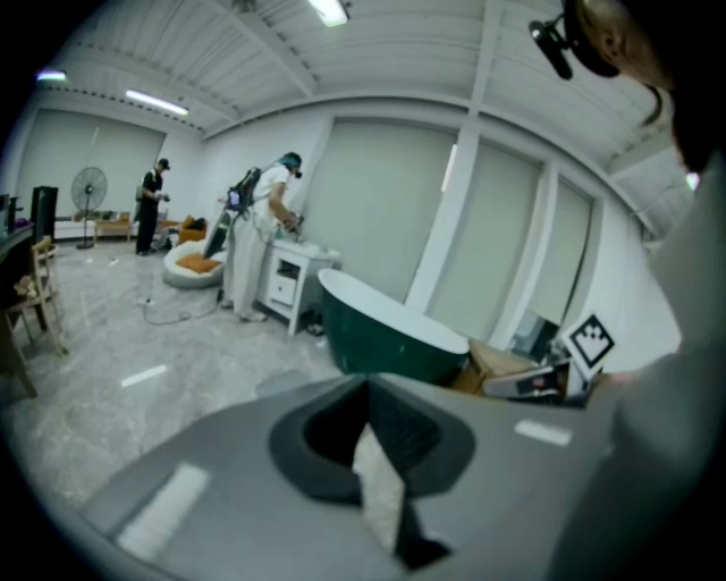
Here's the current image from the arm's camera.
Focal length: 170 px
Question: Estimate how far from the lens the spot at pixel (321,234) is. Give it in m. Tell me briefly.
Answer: About 2.00 meters from the camera.

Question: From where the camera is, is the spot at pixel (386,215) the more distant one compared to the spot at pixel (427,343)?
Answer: Yep

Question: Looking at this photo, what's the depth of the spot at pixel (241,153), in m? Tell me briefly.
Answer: 2.18 meters, roughly.

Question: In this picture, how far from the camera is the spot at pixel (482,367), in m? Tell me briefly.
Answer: Close to 0.92 meters.

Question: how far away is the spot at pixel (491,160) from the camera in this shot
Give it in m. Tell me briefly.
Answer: Estimated at 1.38 meters.

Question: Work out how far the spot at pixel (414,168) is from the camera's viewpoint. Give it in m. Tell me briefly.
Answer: Around 1.62 meters.

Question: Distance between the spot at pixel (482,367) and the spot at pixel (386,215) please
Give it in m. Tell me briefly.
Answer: Estimated: 1.66 meters.

